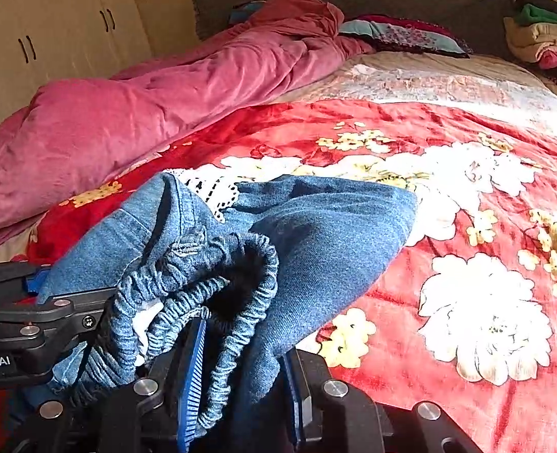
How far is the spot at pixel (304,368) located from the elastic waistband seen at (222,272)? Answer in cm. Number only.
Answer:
4.6
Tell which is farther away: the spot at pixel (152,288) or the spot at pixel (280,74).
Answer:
spot at pixel (280,74)
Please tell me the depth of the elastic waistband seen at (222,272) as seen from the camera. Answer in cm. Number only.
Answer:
11.2
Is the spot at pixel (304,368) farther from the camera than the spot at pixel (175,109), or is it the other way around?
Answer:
spot at pixel (175,109)
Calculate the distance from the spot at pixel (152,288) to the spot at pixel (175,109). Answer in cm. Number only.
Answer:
51.5
